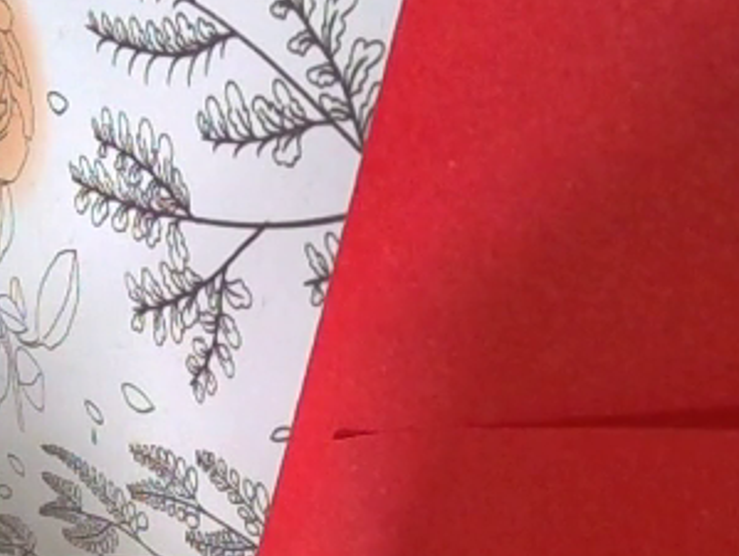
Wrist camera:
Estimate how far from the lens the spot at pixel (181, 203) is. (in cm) It's roughly 10.2cm from the lens.
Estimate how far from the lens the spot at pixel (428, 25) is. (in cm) It's roughly 7.1cm from the lens.
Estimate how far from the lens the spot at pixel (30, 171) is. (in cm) It's roughly 12.7cm from the lens.
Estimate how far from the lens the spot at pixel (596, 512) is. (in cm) It's roughly 6.7cm from the lens.
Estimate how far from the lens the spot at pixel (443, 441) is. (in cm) It's roughly 7.8cm from the lens.
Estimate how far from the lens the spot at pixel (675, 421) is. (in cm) It's roughly 6.1cm from the lens.
